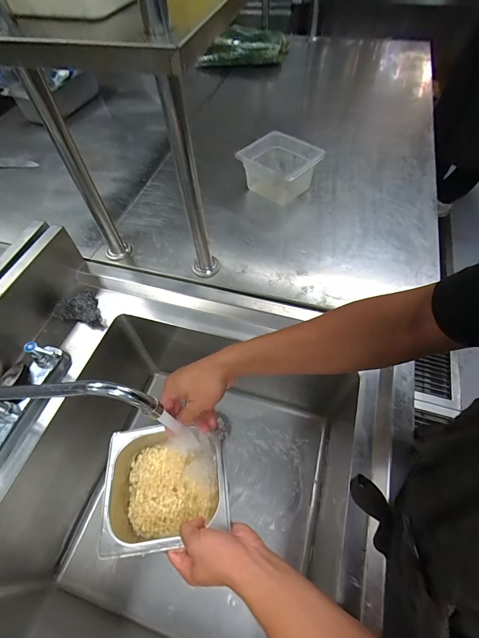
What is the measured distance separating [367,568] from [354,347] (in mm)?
292

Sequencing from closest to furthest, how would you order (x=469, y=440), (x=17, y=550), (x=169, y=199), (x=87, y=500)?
1. (x=469, y=440)
2. (x=17, y=550)
3. (x=87, y=500)
4. (x=169, y=199)

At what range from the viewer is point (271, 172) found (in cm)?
72.6

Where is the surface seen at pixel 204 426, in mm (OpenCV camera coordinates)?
(-50, 153, 458)

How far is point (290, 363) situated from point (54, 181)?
0.938m

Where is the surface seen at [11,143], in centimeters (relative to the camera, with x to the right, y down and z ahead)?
(-77.2, -59.4, 108.9)

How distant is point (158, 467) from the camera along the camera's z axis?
0.502 m

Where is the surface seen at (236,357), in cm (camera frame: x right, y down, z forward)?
(-0.4, 4.8, 40.7)

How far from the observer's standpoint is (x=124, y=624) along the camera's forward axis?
58.8 centimetres

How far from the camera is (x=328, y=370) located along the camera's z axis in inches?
15.91

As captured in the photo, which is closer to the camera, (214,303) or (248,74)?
(214,303)

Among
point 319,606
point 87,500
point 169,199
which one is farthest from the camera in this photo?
point 169,199

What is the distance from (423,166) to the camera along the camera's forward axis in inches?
33.62

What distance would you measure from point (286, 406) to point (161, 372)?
35.6 cm

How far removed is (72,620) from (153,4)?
86.8cm

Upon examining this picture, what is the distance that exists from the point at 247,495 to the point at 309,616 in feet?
1.393

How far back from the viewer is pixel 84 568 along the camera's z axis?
25.97 inches

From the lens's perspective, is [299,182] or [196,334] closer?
[196,334]

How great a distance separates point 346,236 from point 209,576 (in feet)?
2.128

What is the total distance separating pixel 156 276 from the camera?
70.4 centimetres

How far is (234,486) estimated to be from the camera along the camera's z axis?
732mm

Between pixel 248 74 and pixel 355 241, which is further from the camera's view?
pixel 248 74

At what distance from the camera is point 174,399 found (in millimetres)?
453
